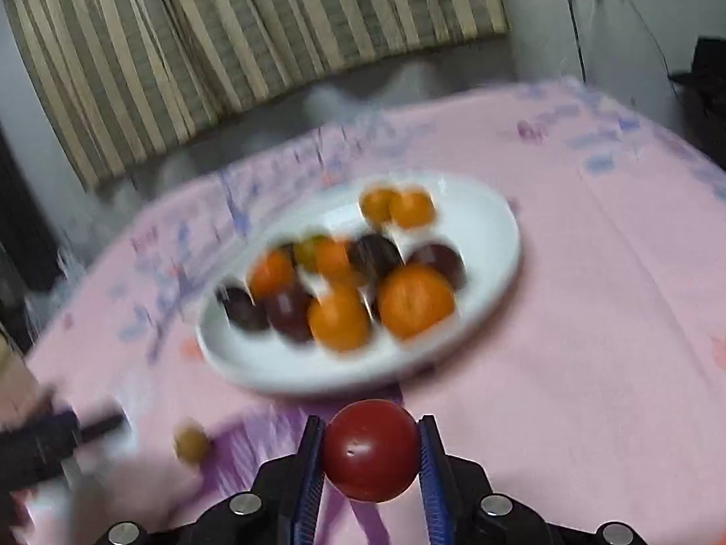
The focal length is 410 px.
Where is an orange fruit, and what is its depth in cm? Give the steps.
Location: (415, 296)
Edges: (380, 318), (445, 279)
Apparent size = sqrt((445 - 380)^2 + (318 - 279)^2) = 76 px
True size ≈ 4.3 cm
Depth = focal length * true size / apparent size = 410 * 4.3 / 76 = 23.2 cm
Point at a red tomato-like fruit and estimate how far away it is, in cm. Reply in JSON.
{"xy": [371, 446], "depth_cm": 10.9}
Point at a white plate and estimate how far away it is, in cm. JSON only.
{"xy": [474, 219], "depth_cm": 31.7}
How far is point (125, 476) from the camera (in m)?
0.252
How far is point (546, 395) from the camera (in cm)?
19.8
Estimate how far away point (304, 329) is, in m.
0.270
